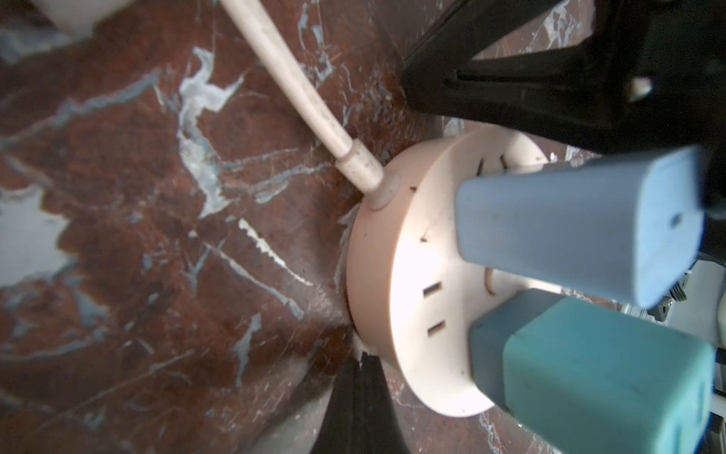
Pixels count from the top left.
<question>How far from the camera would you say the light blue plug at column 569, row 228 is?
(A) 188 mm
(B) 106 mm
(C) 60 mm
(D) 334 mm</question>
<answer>(C)</answer>
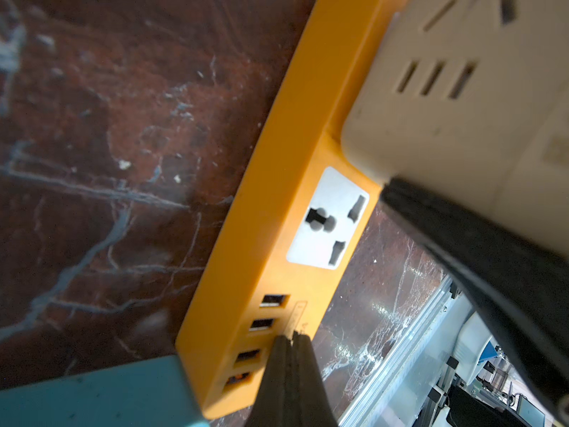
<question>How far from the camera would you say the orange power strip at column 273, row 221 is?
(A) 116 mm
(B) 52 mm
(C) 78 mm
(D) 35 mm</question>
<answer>(C)</answer>
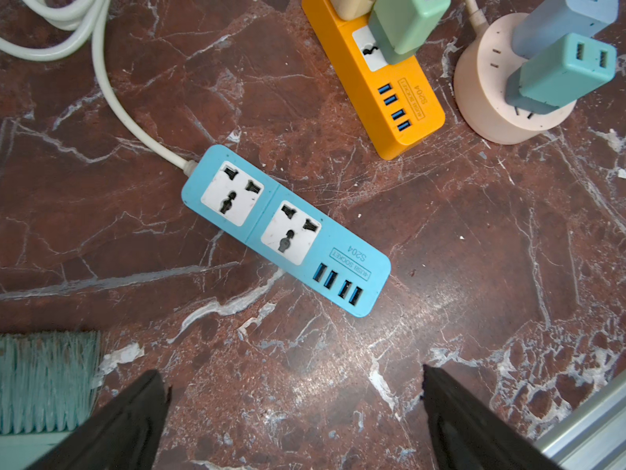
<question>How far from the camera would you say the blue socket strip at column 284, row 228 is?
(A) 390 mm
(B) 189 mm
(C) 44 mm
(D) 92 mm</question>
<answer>(B)</answer>
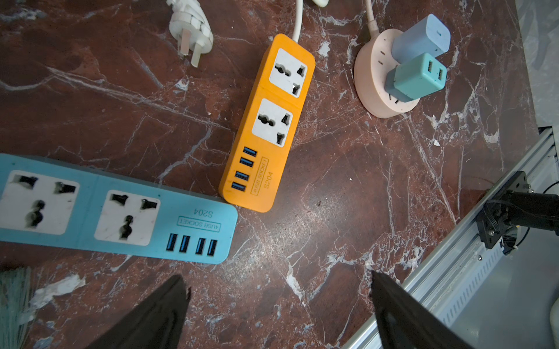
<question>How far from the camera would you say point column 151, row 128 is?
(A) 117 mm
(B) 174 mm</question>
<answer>(B)</answer>
